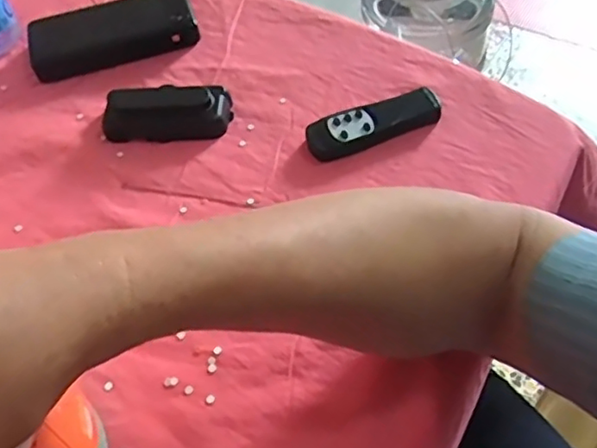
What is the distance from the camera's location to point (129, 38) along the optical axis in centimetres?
60.4

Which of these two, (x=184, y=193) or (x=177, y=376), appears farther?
(x=184, y=193)

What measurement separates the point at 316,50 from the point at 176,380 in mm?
332

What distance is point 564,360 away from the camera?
0.306 metres

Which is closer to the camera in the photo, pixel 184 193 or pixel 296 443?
pixel 296 443

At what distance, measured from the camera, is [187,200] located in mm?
505

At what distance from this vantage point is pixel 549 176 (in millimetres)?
488

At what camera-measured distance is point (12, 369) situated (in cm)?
21.0

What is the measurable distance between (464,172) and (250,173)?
172 mm

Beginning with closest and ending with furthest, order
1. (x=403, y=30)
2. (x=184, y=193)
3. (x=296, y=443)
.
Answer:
(x=296, y=443), (x=184, y=193), (x=403, y=30)

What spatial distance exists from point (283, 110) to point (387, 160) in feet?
0.354

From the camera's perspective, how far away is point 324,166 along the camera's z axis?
508 millimetres

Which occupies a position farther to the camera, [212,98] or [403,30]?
[403,30]

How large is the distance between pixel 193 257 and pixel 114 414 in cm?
20.6

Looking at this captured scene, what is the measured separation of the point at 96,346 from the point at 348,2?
138.5 centimetres

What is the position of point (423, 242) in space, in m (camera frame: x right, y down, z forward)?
(0.064, 0.009, 0.320)

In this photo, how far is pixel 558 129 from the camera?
0.509m

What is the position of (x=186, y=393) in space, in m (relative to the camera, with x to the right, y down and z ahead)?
(-0.072, 0.109, 0.418)

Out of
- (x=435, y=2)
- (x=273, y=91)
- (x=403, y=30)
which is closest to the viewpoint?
(x=273, y=91)

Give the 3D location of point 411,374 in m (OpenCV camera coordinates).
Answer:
(0.072, 0.095, 0.402)

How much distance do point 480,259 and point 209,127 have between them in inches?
11.49

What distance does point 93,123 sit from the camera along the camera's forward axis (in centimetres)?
55.5

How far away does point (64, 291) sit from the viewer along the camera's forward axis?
0.740 ft
